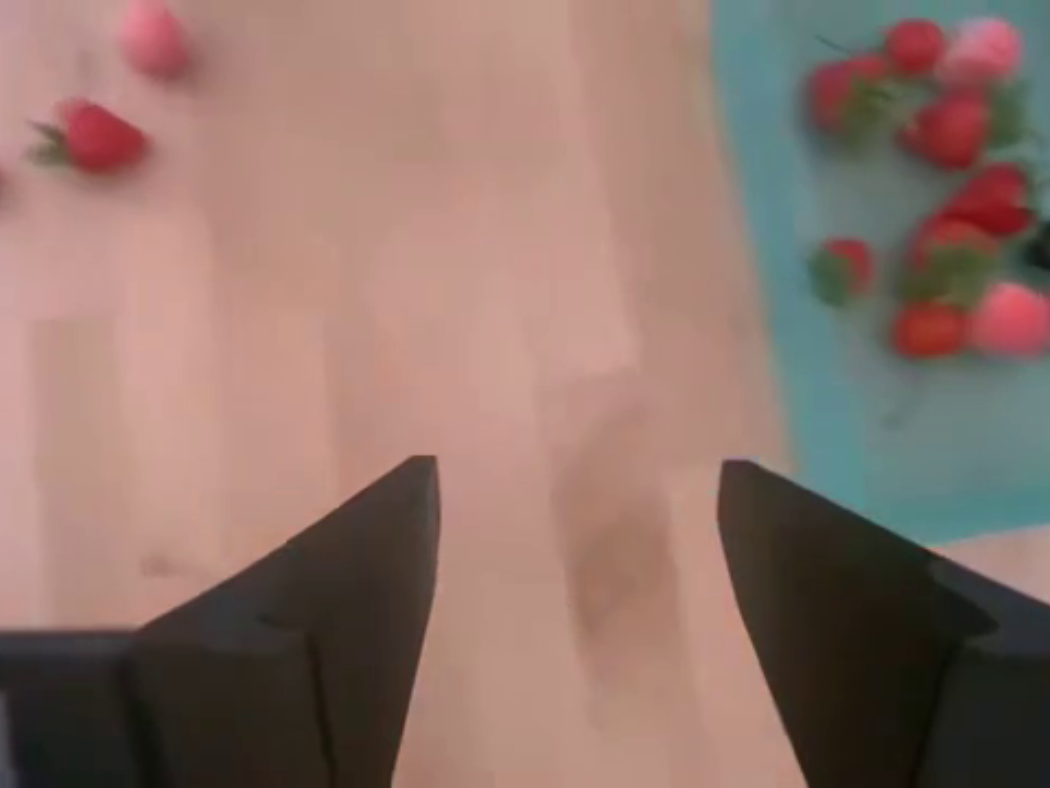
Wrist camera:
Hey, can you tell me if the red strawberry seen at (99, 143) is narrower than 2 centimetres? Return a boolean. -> False
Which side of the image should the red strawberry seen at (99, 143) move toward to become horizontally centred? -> Right.
